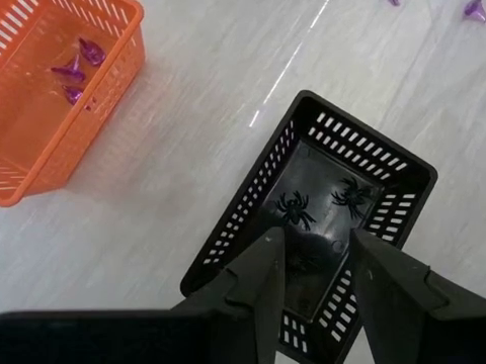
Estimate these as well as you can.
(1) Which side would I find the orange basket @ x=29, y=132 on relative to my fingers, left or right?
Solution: Pretty sure it's left.
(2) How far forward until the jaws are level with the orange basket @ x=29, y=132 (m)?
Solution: 0.150 meters.
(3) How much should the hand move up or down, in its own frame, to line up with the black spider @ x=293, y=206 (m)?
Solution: Shift 0.051 meters down.
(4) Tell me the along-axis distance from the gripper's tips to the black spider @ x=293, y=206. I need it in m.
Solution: Approx. 0.145 meters.
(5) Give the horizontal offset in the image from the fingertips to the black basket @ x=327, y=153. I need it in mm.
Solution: Looks like 21 millimeters right.
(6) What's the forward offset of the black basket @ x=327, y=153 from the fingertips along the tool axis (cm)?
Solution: About 16.6 centimeters, forward only.
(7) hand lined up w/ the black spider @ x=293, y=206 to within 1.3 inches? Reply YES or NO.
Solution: NO
